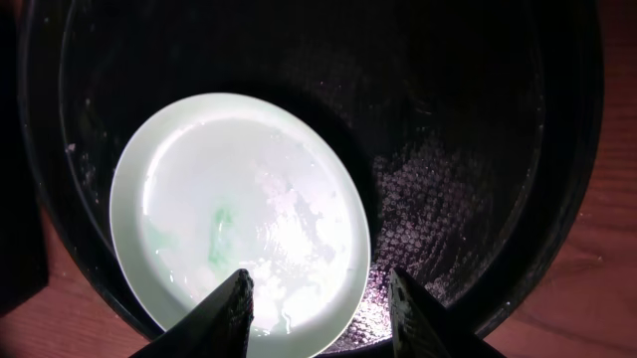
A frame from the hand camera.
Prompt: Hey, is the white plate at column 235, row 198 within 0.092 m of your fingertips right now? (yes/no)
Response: No.

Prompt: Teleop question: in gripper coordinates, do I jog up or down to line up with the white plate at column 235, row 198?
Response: Down.

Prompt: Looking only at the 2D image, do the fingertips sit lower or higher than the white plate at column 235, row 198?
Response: Lower.

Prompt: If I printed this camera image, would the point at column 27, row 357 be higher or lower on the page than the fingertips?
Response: Lower.

